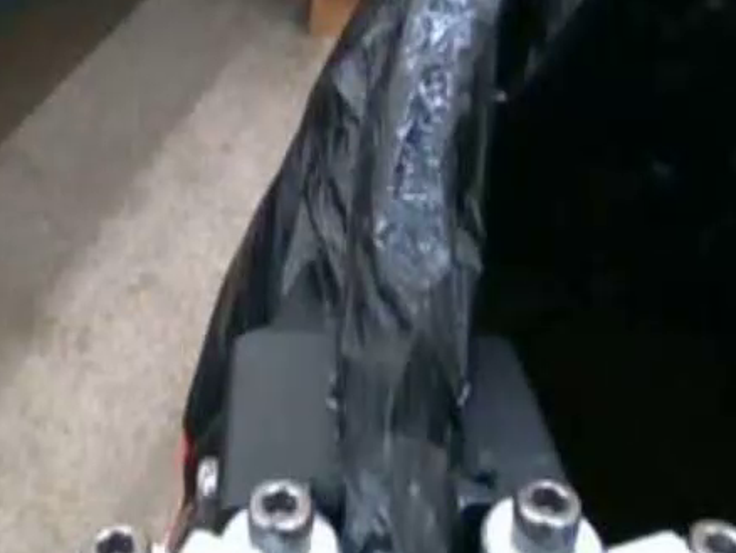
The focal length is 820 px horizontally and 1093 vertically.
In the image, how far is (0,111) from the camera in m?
0.864

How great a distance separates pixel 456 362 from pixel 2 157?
81.3 cm

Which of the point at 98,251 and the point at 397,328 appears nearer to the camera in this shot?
the point at 397,328

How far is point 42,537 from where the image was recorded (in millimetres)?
531

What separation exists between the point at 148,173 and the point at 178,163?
0.111ft

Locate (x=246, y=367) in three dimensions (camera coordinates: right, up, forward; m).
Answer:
(-0.016, -0.009, 0.108)

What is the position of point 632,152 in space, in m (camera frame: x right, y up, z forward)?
(0.060, 0.021, 0.198)

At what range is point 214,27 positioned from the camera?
1061 mm

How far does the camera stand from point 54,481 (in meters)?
0.564

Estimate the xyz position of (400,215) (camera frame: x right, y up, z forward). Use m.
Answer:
(0.004, 0.006, 0.105)

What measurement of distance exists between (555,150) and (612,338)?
0.049m

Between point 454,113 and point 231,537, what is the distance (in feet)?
0.169

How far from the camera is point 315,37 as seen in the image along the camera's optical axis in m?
1.085

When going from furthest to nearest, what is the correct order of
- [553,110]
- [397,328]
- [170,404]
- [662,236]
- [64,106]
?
[64,106] → [170,404] → [662,236] → [553,110] → [397,328]

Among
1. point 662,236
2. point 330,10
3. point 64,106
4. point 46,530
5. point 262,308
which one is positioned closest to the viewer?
point 262,308

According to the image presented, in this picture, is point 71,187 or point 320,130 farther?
point 71,187

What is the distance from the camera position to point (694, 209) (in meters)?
0.206

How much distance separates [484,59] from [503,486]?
46 millimetres

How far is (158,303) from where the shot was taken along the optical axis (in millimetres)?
702

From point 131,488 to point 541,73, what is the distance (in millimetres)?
478

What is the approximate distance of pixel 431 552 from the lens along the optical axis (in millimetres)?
89

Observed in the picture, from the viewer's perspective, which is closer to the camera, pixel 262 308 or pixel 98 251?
pixel 262 308

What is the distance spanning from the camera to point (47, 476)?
56.5 centimetres
